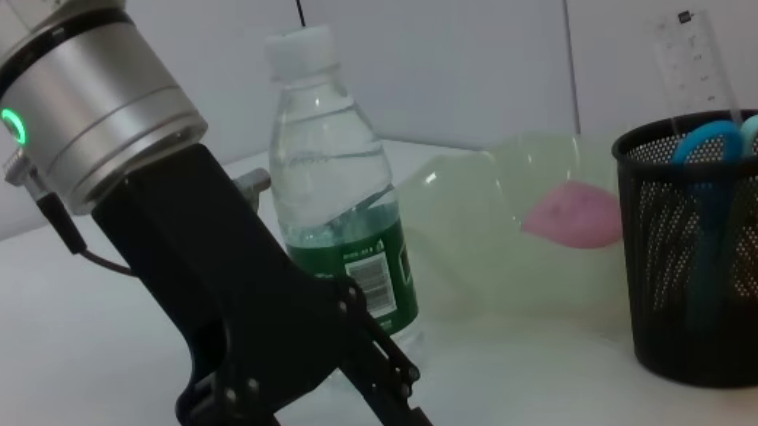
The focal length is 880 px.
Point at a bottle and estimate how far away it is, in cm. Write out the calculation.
Location: (330, 169)
Edges: (277, 213), (394, 190)
Size in the image = √((394 - 277)² + (213 - 190)²) = 119 px
Physical size ≈ 5.7 cm
Distance from the camera = focal length × physical size / size in the image = 880 × 5.7 / 119 = 42.2 cm
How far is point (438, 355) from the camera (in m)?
0.468
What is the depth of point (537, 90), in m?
0.756
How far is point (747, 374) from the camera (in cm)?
38.2
